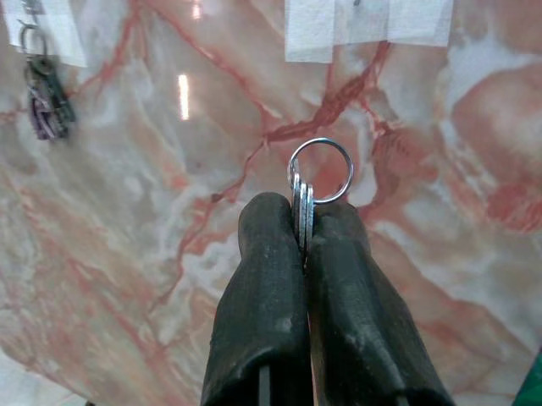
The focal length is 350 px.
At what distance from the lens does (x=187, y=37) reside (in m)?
0.260

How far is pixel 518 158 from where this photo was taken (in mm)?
202

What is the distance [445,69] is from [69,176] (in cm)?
39.0

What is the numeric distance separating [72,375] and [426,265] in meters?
0.659

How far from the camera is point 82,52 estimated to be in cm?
30.8

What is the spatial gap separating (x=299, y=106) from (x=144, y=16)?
0.145 m

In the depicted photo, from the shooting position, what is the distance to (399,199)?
240 millimetres

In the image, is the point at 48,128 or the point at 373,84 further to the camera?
the point at 48,128

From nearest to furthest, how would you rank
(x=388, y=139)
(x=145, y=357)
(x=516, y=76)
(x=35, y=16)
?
(x=516, y=76) → (x=388, y=139) → (x=35, y=16) → (x=145, y=357)

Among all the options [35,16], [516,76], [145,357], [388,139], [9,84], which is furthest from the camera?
[145,357]

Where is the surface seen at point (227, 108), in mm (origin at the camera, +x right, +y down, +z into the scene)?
(-36, -74, 270)

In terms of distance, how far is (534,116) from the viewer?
0.192 m

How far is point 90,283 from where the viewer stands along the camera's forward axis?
46.7 cm

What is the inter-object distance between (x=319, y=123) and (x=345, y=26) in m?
0.063

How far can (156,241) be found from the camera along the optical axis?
37.0 cm

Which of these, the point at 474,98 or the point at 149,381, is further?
the point at 149,381

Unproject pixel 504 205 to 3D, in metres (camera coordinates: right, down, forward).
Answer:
(0.147, 0.002, 0.215)

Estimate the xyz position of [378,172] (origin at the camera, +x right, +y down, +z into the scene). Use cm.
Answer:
(7.4, -2.1, 23.9)

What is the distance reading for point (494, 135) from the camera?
0.664ft

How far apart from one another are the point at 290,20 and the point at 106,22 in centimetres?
16.6

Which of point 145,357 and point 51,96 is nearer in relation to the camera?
point 51,96

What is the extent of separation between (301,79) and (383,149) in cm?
7.4

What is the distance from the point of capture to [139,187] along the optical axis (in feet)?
1.142
